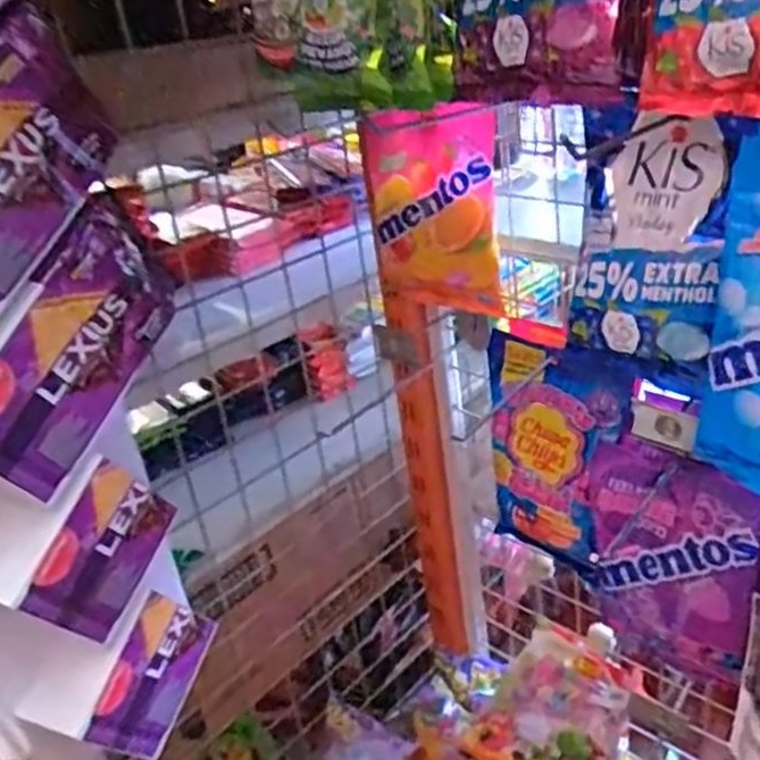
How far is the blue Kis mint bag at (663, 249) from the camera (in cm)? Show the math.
Endpoints: (698, 117), (659, 385)
True size: about 18.0 cm
Size in the image = sqrt((698 - 659)^2 + (385 - 117)^2) = 271 px
Focal length: about 780 px
Depth = focal length * true size / size in the image = 780 * 18.0 / 271 = 51.8 cm
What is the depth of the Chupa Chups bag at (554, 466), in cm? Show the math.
Endpoints: (571, 352), (573, 567)
True size: about 18.8 cm
Size in the image = sqrt((573 - 571)^2 + (567 - 352)^2) = 215 px
Depth = focal length * true size / size in the image = 780 * 18.8 / 215 = 68.2 cm
